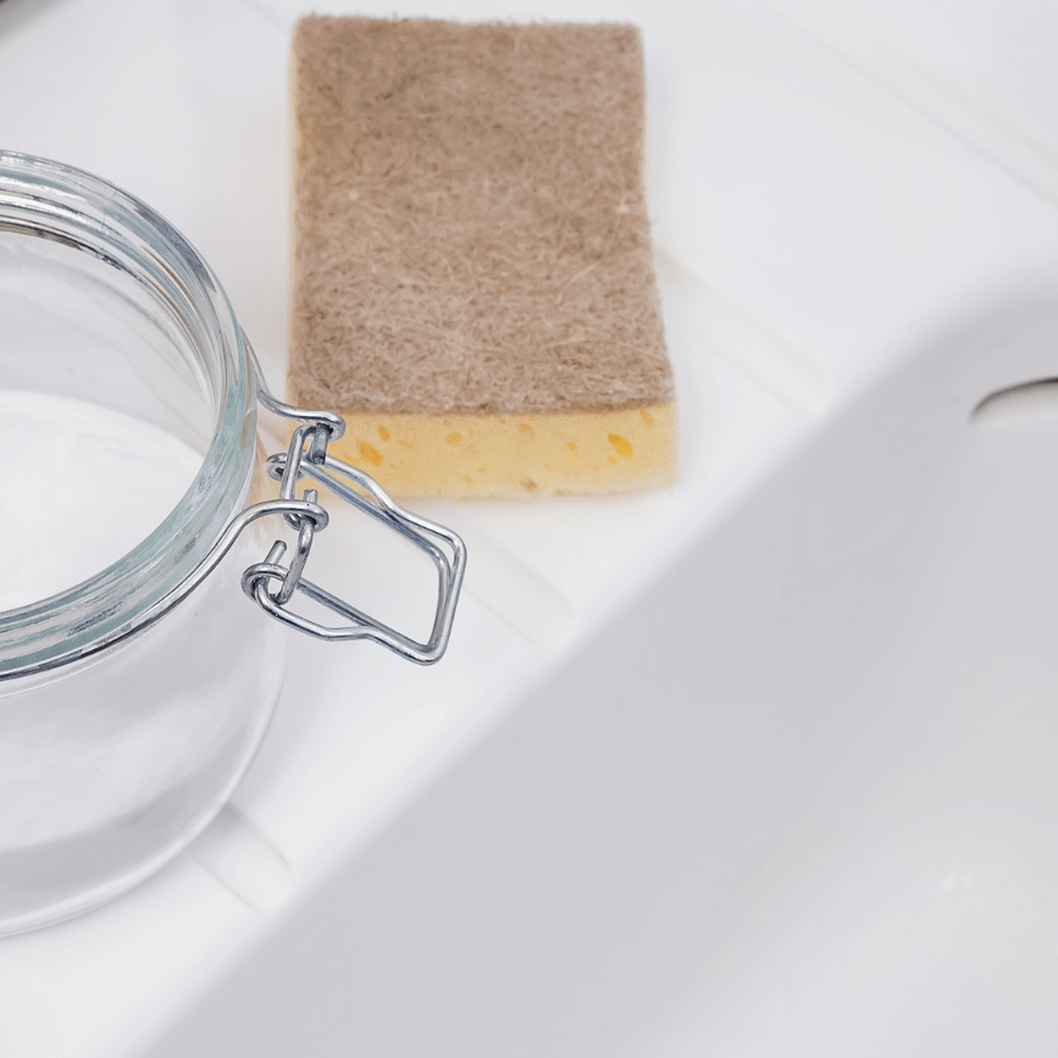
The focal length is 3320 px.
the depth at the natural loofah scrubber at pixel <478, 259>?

597 mm

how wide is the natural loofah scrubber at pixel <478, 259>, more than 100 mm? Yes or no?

no

